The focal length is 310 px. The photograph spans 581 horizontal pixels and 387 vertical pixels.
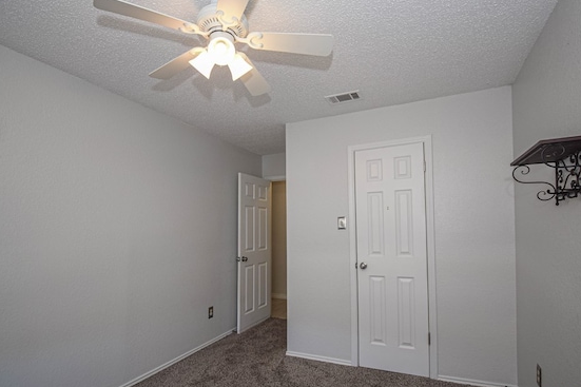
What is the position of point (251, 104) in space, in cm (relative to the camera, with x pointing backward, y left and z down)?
(-286, 35, -80)

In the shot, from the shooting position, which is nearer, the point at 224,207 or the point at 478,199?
the point at 478,199

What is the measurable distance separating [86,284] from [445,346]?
2.88 metres

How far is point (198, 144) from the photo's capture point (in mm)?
3523

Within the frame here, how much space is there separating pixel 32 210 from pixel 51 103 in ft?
2.44

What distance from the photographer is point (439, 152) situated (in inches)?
105

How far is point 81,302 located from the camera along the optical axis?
2.30 m

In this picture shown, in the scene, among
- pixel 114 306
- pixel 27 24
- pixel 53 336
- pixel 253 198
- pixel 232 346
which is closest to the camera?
pixel 27 24

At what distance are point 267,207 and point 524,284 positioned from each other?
3233 millimetres

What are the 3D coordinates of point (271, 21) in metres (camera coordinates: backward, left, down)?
(-1.69, 0.10, -0.92)

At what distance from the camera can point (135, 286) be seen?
2701 millimetres

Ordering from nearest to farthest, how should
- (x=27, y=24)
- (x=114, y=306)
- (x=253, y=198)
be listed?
1. (x=27, y=24)
2. (x=114, y=306)
3. (x=253, y=198)

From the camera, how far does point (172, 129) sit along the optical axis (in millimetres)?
3195

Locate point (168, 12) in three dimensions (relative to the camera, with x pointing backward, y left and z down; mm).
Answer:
(-1646, 627, -931)

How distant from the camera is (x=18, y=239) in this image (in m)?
1.98

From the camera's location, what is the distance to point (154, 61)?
2.14 metres

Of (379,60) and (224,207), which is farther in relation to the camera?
(224,207)

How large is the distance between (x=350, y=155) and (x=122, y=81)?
79.2 inches

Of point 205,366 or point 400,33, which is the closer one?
point 400,33

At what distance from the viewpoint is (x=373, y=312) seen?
2.82m

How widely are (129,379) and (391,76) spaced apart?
10.5 feet

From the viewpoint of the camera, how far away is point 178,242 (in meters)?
3.17

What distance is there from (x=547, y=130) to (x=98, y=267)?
3.15 m
